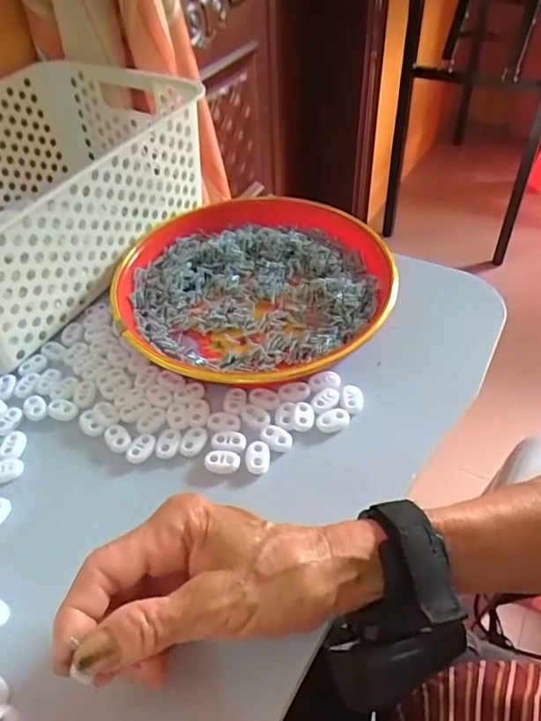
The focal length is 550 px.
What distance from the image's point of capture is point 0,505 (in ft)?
1.074

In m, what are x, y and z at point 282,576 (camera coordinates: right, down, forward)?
(0.005, 0.091, 0.230)

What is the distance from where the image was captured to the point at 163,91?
498 mm

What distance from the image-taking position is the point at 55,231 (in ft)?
1.277

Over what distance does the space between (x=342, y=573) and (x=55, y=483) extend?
19.3 cm

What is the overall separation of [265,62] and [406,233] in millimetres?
634

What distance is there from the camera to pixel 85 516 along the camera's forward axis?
1.074 ft

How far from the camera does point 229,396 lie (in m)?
0.378

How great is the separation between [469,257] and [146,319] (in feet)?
4.828

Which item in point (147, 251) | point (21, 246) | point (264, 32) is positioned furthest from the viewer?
point (264, 32)

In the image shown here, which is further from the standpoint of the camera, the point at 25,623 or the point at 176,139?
the point at 176,139

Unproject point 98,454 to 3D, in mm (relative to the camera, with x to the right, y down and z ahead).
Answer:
(-111, 61, 353)

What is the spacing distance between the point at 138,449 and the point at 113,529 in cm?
5.2

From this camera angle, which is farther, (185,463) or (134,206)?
(134,206)

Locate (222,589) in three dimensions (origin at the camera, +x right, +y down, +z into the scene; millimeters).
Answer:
(-20, 94, 225)

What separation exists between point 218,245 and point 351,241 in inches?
4.57

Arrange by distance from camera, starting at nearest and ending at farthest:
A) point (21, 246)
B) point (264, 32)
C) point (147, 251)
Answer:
point (21, 246) < point (147, 251) < point (264, 32)

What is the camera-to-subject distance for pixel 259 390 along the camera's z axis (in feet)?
1.237

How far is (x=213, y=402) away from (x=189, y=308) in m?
0.097

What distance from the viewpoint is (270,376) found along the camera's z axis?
1.187 ft

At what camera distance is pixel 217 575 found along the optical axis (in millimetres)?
230

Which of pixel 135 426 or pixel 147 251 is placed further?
pixel 147 251

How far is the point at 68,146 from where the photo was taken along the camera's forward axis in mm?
584
